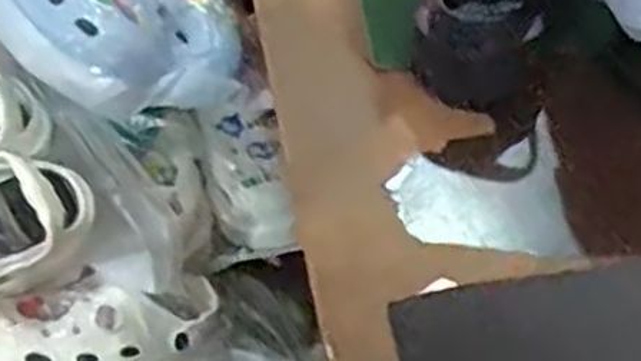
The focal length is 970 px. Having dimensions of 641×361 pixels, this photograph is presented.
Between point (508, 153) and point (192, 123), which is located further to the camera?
point (192, 123)

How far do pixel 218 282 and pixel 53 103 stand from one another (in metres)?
0.240

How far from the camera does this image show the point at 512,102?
729mm

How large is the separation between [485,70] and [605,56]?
8.6 cm

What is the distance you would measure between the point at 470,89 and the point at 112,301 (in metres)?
0.334

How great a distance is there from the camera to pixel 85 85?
757 mm

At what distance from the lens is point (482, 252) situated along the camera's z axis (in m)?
0.676

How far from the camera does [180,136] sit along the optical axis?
2.970 ft

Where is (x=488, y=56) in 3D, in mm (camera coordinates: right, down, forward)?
(124, -91, 722)

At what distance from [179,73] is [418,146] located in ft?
0.769

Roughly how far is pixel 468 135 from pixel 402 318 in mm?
250

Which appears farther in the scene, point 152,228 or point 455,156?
point 152,228

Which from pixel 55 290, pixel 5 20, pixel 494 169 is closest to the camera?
pixel 494 169

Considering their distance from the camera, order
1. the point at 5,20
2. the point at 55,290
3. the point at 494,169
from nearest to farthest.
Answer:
the point at 494,169 → the point at 55,290 → the point at 5,20

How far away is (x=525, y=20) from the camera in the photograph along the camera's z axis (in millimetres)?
710

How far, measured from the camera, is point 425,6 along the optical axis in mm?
716

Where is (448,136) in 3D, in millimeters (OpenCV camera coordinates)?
(95, -32, 725)

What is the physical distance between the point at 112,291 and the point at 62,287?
0.146 feet

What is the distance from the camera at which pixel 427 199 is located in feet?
2.271

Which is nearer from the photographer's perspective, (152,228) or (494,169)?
(494,169)

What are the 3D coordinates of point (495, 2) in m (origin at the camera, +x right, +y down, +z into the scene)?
(0.126, -0.128, 0.704)

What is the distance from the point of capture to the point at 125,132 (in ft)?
2.806

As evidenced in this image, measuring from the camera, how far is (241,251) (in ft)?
3.038
